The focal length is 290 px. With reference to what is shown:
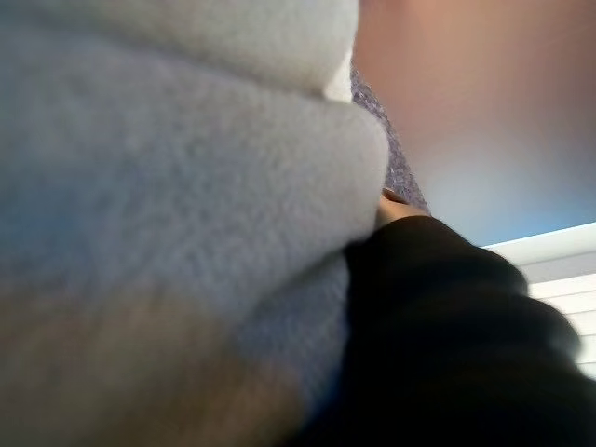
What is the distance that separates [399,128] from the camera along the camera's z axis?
2.159 feet
